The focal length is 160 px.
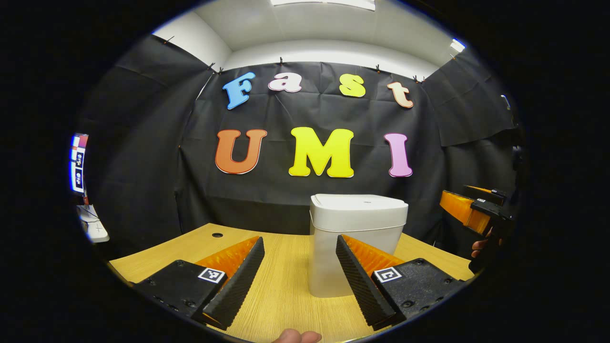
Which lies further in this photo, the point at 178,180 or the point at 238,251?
the point at 178,180

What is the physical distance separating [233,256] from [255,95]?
38.59 inches

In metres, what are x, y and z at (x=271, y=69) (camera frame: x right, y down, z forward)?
(-0.229, -0.849, 0.822)

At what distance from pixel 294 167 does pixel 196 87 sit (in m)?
0.94

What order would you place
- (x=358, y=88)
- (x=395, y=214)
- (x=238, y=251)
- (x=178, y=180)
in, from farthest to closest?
1. (x=358, y=88)
2. (x=178, y=180)
3. (x=395, y=214)
4. (x=238, y=251)

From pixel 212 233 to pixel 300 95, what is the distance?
0.96 m

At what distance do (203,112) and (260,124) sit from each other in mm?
417

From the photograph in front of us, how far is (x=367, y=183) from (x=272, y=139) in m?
0.57

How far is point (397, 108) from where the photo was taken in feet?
2.56

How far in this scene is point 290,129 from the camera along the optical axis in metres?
0.78

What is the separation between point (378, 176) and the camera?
74.9 cm

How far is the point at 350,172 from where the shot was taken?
0.77 m

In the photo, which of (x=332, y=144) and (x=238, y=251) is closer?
(x=238, y=251)

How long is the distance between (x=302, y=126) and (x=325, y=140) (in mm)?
152

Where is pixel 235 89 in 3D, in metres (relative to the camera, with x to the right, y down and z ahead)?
(-0.459, -0.656, 0.802)

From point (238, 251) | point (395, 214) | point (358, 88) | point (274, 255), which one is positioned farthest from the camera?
point (358, 88)

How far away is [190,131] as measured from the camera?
69.1 cm

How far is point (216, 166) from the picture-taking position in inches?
28.81

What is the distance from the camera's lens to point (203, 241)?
46.1cm

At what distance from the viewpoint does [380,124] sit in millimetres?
798

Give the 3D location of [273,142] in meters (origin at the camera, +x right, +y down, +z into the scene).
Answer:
(-0.157, -0.192, 0.777)

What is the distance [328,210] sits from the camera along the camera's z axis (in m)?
0.23

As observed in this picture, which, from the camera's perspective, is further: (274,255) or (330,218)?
(274,255)
